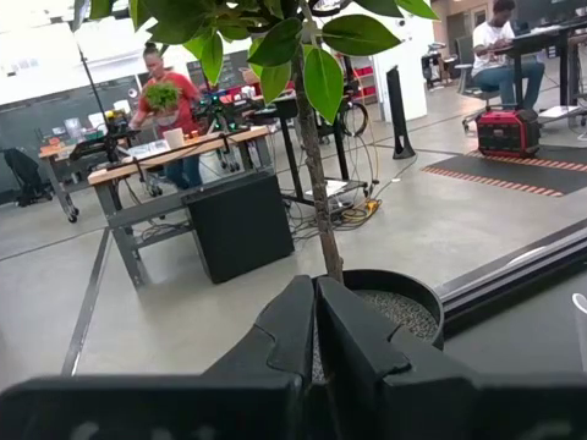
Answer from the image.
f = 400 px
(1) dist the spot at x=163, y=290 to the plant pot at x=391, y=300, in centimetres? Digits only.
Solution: 234.1
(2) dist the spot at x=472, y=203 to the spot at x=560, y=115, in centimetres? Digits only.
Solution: 131.3
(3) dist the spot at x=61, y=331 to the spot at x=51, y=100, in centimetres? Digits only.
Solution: 277.9
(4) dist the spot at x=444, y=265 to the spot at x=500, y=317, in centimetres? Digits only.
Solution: 148.2
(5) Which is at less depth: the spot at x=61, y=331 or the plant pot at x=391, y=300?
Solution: plant pot at x=391, y=300
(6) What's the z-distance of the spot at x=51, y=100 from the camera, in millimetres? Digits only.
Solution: 3931
